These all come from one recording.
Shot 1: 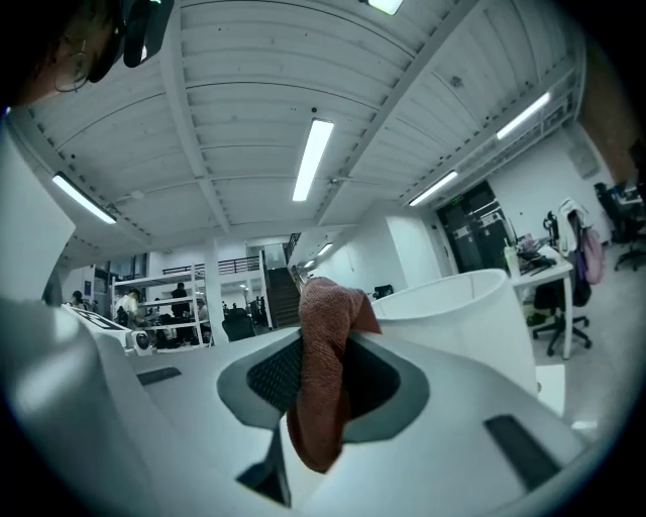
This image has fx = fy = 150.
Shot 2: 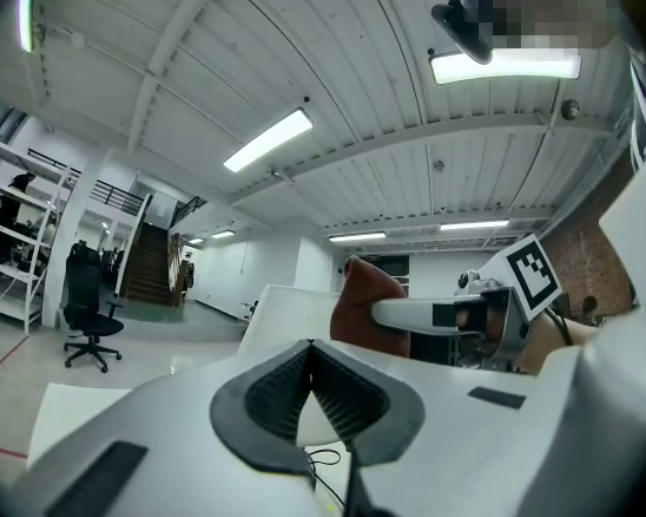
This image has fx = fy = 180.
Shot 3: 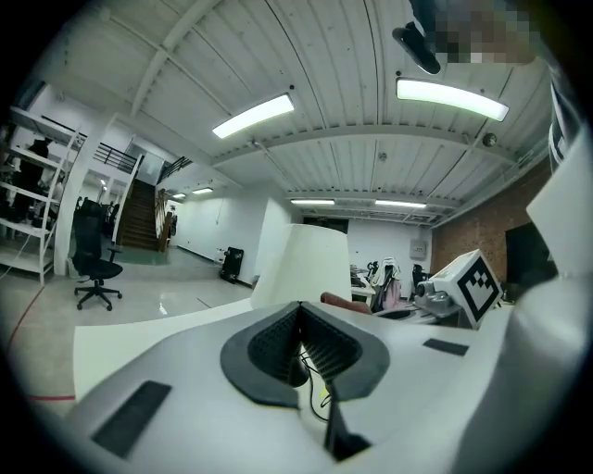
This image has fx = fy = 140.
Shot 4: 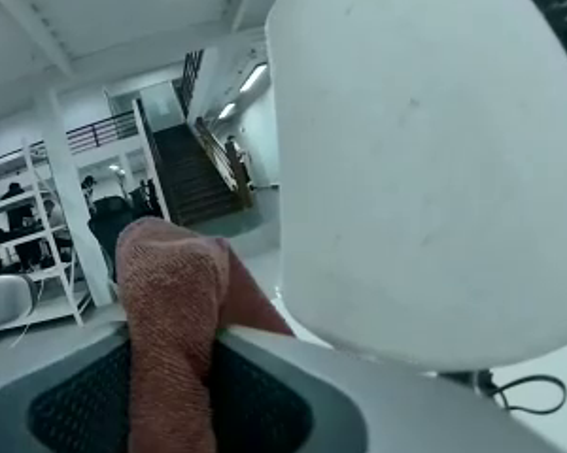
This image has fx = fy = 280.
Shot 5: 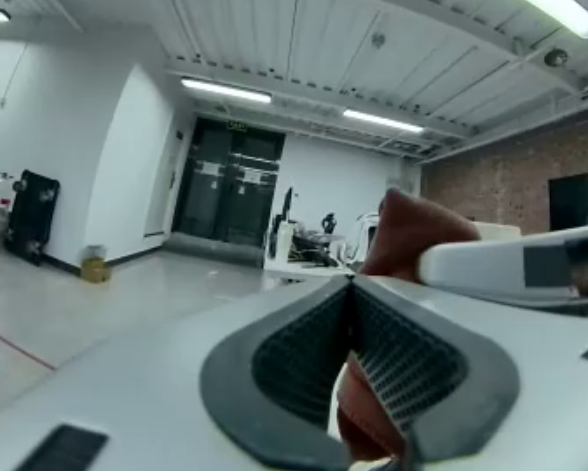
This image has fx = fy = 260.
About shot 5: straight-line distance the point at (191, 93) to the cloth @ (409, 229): 461 centimeters
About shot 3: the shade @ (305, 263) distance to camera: 22 centimeters
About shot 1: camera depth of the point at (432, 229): 367 centimeters
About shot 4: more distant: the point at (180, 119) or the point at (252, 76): The point at (180, 119)
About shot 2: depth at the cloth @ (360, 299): 18 centimeters
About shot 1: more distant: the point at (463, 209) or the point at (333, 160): The point at (463, 209)
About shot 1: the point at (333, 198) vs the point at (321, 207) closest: The point at (333, 198)
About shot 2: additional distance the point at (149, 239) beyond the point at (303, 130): 266 centimeters
